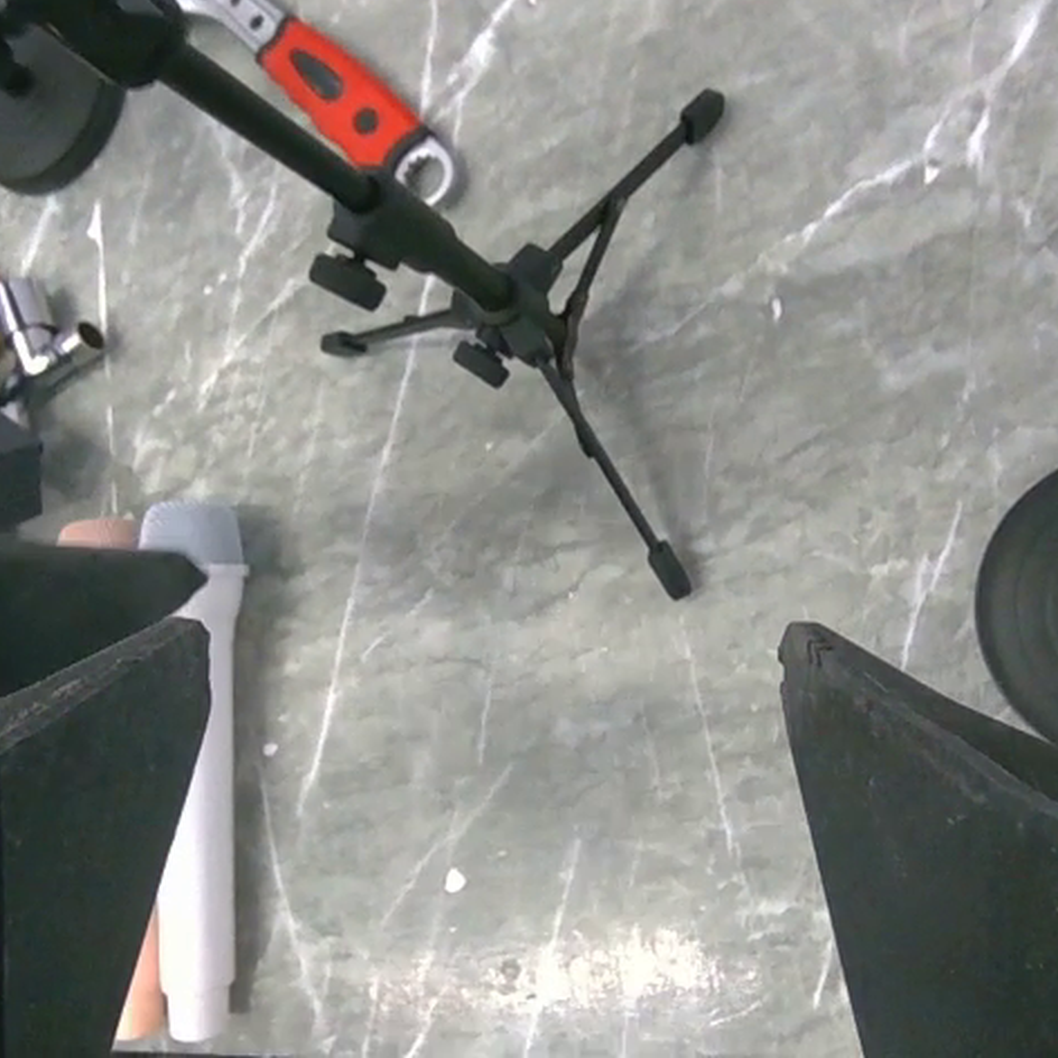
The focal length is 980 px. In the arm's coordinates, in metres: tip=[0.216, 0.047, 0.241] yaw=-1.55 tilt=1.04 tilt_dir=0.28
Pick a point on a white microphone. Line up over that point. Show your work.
White microphone: pixel (196, 991)
Spot straight below the gripper: (766, 632)
Offset right in the image ≈ -0.243 m
Offset up in the image ≈ -0.156 m
Image right, in the arm's axes = (cos(yaw), sin(yaw)) = (cos(-1.55), sin(-1.55)) = (0.021, -1.000)
Image up, in the arm's axes = (-sin(yaw), cos(yaw)) = (1.000, 0.021)
Move = offset right × image right + offset up × image up = -0.243 × (0.021, -1.000) + (-0.156) × (1.000, 0.021) = (-0.161, 0.240) m
New position = tip + move = (0.216, 0.047) + (-0.161, 0.240) = (0.055, 0.287) m
Distance to move = √((-0.161)² + 0.240²) = 0.289 m
Lined up before moving (within 0.02 m)? 0.289 ≥ 0.02, so no
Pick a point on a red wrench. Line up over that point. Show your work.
Red wrench: pixel (353, 106)
Spot straight below the gripper: (766, 632)
Offset right in the image ≈ -0.177 m
Offset up in the image ≈ 0.238 m
Image right, in the arm's axes = (cos(yaw), sin(yaw)) = (cos(-1.55), sin(-1.55)) = (0.021, -1.000)
Image up, in the arm's axes = (-sin(yaw), cos(yaw)) = (1.000, 0.021)
Move = offset right × image right + offset up × image up = -0.177 × (0.021, -1.000) + 0.238 × (1.000, 0.021) = (0.234, 0.182) m
New position = tip + move = (0.216, 0.047) + (0.234, 0.182) = (0.450, 0.229) m
Distance to move = √(0.234² + 0.182²) = 0.296 m
Lined up before moving (within 0.02 m)? 0.296 ≥ 0.02, so no
